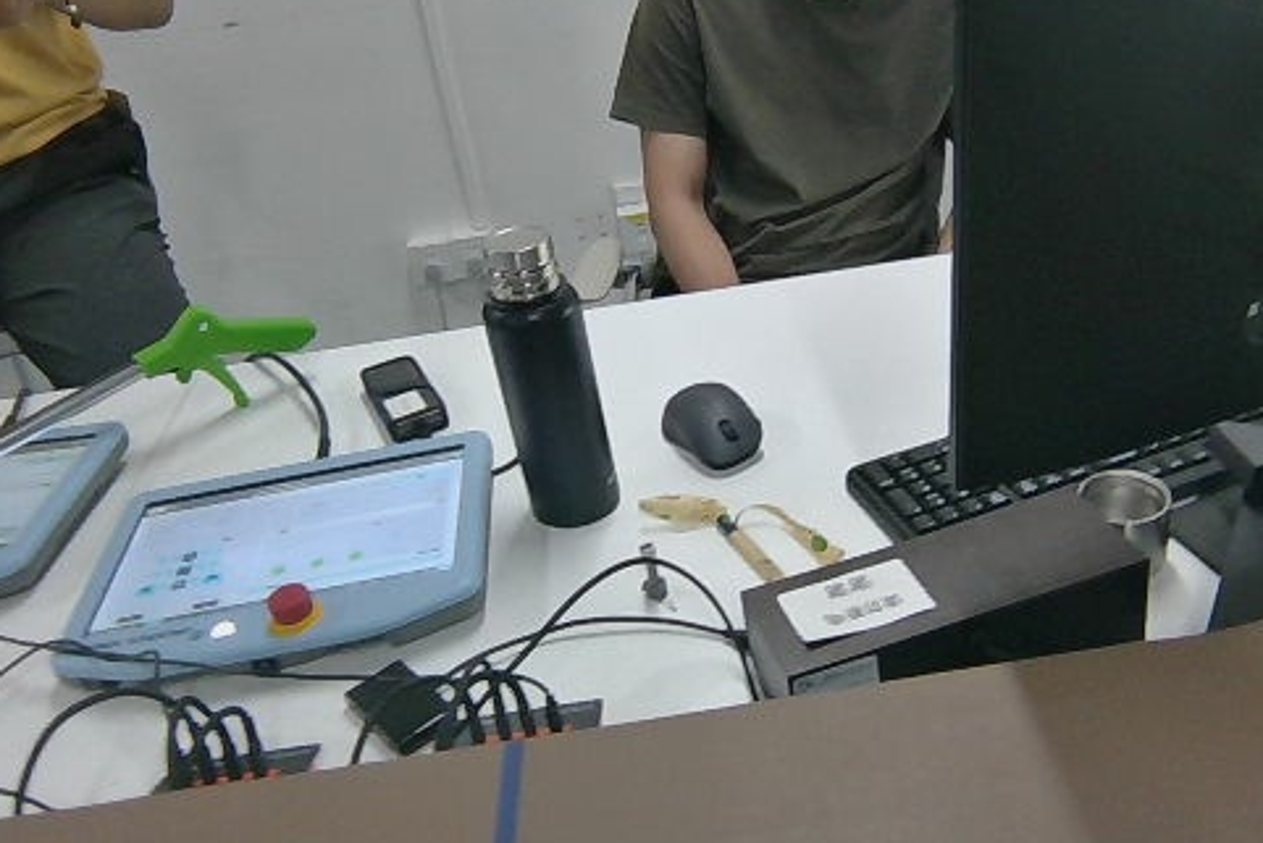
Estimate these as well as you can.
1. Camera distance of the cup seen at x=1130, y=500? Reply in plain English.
Depth: 0.798 m.
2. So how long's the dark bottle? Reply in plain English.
around 0.227 m
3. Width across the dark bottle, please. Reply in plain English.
Around 0.067 m across.
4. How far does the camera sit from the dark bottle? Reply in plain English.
It's about 0.838 m away.
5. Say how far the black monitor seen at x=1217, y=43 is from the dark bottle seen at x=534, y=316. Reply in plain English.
approx 0.462 m
